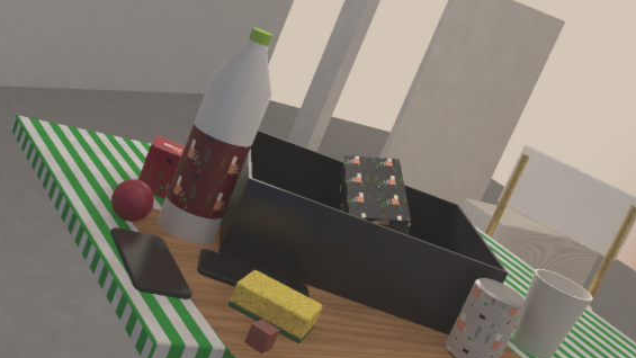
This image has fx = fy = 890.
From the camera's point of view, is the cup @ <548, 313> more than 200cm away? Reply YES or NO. NO.
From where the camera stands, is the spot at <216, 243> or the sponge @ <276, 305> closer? It's the sponge @ <276, 305>.
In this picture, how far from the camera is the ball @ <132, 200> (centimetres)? 121cm.
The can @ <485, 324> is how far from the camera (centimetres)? I'd estimate 123cm.
